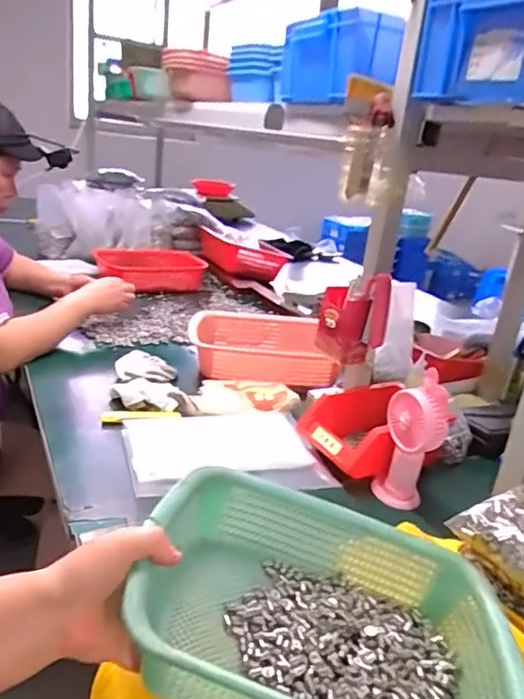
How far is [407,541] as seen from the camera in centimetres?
53.1

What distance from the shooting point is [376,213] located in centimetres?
76.6

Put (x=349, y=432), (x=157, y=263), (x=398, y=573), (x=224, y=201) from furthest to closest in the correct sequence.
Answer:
1. (x=224, y=201)
2. (x=157, y=263)
3. (x=349, y=432)
4. (x=398, y=573)

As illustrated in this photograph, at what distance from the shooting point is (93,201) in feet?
5.781

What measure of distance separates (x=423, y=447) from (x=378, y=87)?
0.467 meters

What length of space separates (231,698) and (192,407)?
0.527 m

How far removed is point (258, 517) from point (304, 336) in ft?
2.229

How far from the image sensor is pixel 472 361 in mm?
1055

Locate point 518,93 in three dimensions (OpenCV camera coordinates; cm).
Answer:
(26.2, -26.2, 57.2)

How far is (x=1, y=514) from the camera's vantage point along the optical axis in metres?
1.128

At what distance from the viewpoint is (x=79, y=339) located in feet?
3.860

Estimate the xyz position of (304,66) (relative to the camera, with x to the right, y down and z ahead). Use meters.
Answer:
(0.074, -0.487, 0.966)

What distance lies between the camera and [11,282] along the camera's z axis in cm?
138.2

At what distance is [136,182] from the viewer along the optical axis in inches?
99.99

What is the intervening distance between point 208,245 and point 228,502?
4.874ft

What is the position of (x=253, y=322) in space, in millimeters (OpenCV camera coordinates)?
(-17, -56, 1162)

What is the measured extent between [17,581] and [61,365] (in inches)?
28.53

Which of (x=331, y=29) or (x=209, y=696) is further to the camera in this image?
(x=331, y=29)

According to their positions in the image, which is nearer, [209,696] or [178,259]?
[209,696]

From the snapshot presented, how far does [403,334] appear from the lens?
0.998 m

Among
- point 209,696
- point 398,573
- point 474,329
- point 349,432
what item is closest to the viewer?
point 209,696

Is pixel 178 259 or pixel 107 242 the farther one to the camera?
pixel 107 242

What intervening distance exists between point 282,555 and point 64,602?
0.775 ft
